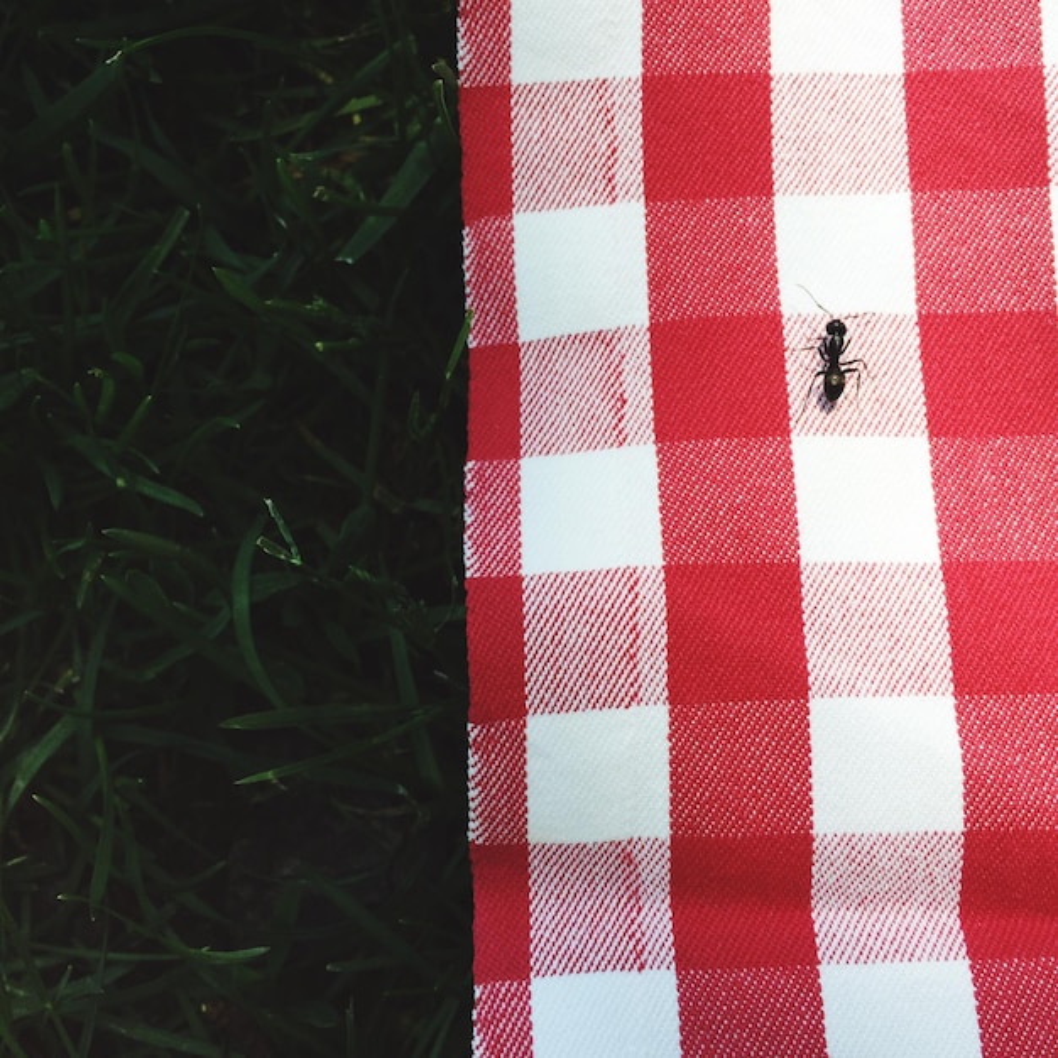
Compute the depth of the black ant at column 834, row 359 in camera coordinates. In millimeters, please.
~242mm.

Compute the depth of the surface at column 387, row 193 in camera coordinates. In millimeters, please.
~275mm.

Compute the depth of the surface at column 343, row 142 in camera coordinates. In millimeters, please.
~281mm.

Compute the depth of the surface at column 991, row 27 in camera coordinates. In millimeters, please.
~248mm.

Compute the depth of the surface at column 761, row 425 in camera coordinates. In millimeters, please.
~244mm.

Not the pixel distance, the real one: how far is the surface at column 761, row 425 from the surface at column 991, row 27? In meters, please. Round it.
~0.06m.

